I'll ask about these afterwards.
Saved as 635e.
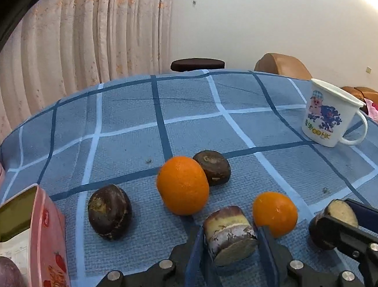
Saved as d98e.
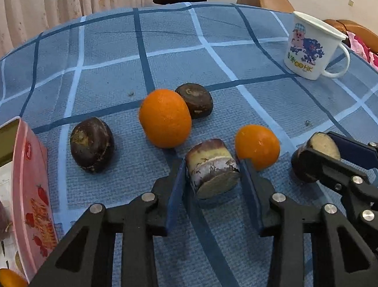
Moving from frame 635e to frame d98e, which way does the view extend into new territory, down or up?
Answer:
Down
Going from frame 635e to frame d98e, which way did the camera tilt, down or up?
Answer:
Down
